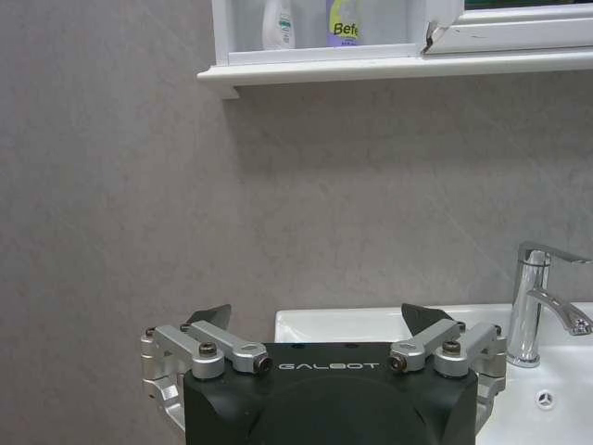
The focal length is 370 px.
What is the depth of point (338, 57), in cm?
47.8
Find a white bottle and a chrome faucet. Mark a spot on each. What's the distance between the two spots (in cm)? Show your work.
White bottle: at (276, 31), depth ≈ 49.3 cm
Chrome faucet: at (536, 257), depth ≈ 52.1 cm
Offset in the image plane ≈ 48.4 cm
Depth offset = 52.1 − 49.3 = 2.8 cm
Distance = √(offset in the image plane² + depth offset²) = √(48.4² + 2.8²) = 48.5 cm
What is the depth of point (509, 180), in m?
0.598
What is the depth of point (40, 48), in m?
0.594
